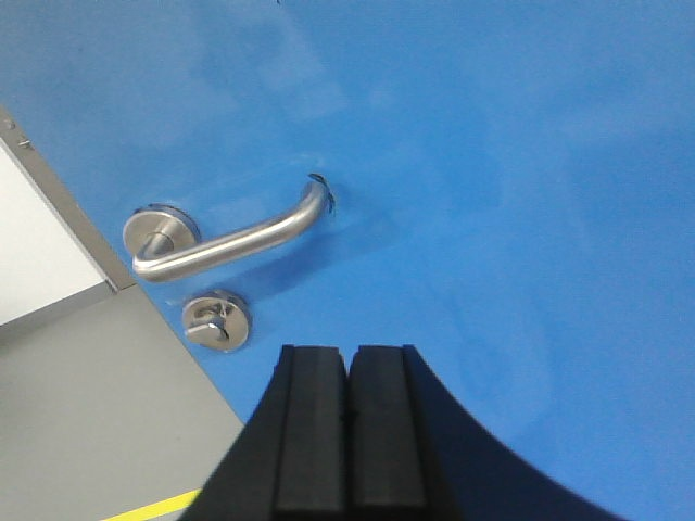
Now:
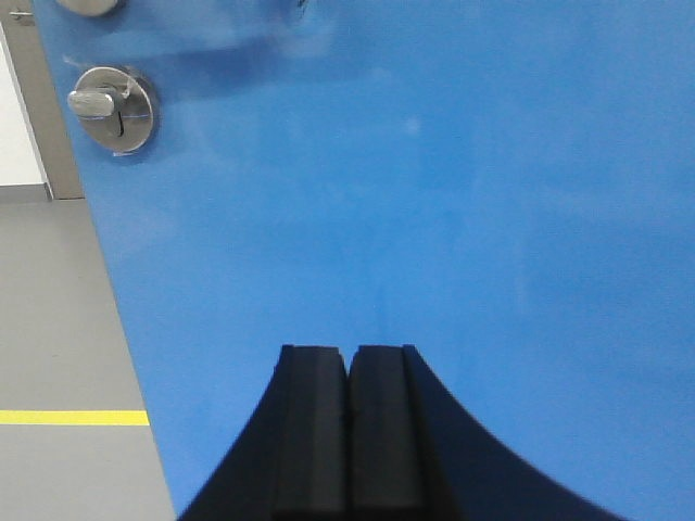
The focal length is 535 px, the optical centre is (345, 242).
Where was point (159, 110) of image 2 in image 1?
[249, 311]
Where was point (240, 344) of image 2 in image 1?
hidden
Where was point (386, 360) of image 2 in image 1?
on the gripper
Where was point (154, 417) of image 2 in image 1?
hidden
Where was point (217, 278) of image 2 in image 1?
hidden
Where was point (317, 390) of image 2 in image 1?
on the gripper
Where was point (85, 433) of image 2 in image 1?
hidden
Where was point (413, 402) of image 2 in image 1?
on the gripper
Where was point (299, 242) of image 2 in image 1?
hidden
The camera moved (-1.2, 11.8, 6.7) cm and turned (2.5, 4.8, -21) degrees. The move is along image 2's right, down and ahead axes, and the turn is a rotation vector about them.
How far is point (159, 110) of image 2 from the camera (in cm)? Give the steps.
Same point in image 1: (249, 311)
Lens distortion: small
Without the rotation = (249, 311) rotated by (-2.5, -4.8, 21) degrees = (179, 288)
Parallax in y = 288 - 110 = 178 px
Pixels from centre = 288 - 242 = 46 px
Depth = (focal length · move down - pixels from centre · move ahead) / parallax = (535 · 11.8 - 46 · 6.7) / 178 = (6313 - 308.2) / 178 = 6004.8 / 178 = 33.7 cm
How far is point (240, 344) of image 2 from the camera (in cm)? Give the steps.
Same point in image 1: hidden, so can't triangulate
Depth ≈ 41.5 cm
